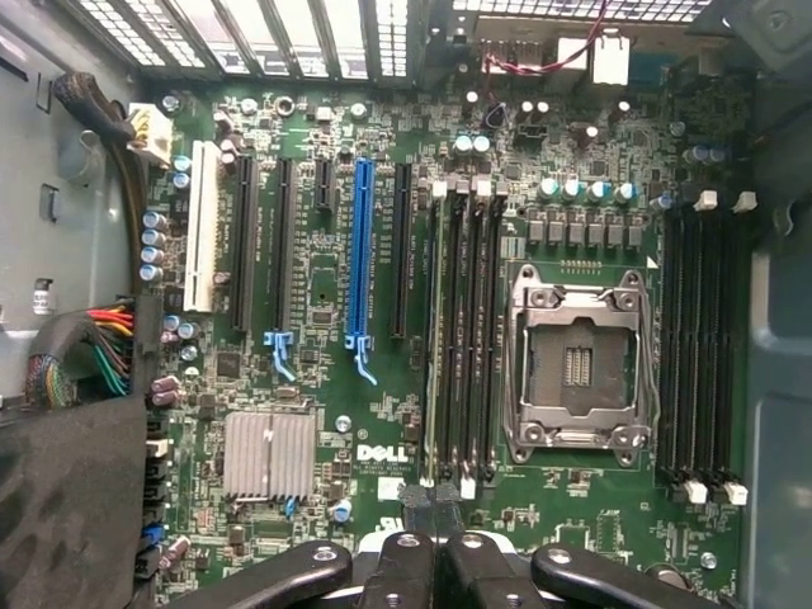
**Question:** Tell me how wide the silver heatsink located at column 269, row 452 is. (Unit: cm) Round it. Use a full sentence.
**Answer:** A gripper closing on the silver heatsink located at column 269, row 452 needs an opening of about 5 cm.

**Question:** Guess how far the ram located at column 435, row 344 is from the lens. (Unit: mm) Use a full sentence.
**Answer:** From where the picture was taken, the ram located at column 435, row 344 is about 258 mm away.

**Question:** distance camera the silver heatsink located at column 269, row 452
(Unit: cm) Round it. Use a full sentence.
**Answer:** The distance between the lens and the silver heatsink located at column 269, row 452 is 26 cm.

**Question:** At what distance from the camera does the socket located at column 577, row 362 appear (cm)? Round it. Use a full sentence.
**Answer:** In camera coordinates, the socket located at column 577, row 362 has a depth of 26 cm.

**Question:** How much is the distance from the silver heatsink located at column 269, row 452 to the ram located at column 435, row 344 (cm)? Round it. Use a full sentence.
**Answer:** The silver heatsink located at column 269, row 452 and the ram located at column 435, row 344 are 10 cm apart.

